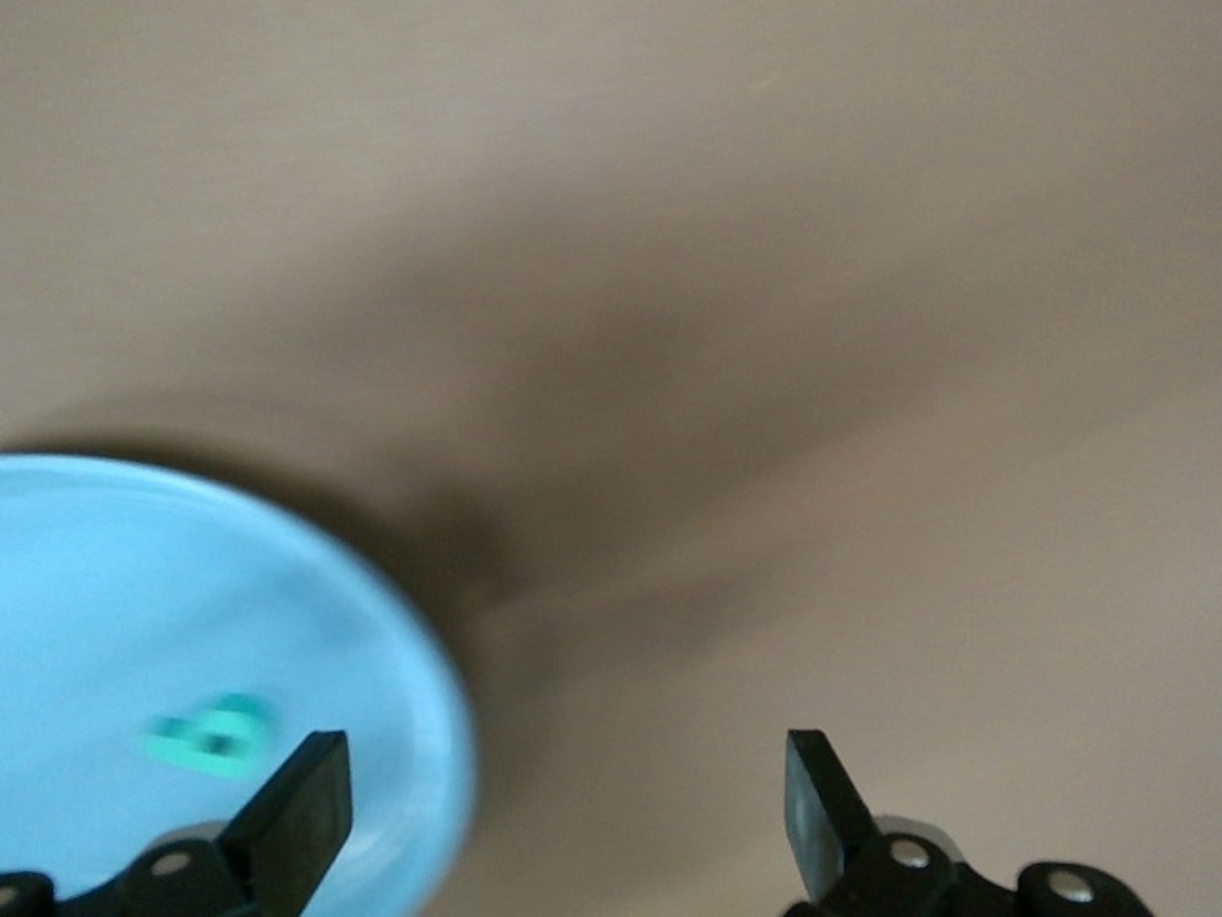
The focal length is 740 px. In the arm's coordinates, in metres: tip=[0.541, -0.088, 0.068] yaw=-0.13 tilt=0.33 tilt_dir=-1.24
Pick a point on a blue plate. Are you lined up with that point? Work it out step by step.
Blue plate: at (115, 574)
Spot straight below the gripper: (547, 576)
Gap right in the image ≈ -0.119 m
Gap up in the image ≈ 0.018 m
Image right, in the arm's axes = (cos(yaw), sin(yaw)) = (cos(-0.13), sin(-0.13)) = (0.992, -0.130)
Image up, in the arm's axes = (-sin(yaw), cos(yaw)) = (0.130, 0.992)
Move = gap right * image right + gap up * image up = -0.119 * (0.992, -0.130) + 0.018 * (0.130, 0.992) = (-0.116, 0.033) m
Goal = tip + move = (0.541, -0.088) + (-0.116, 0.033) = (0.425, -0.055) m
Length of the move = sqrt((-0.116)^2 + 0.033^2) = 0.121 m
Lined up (within 0.02 m)? 0.121 >= 0.02, so no
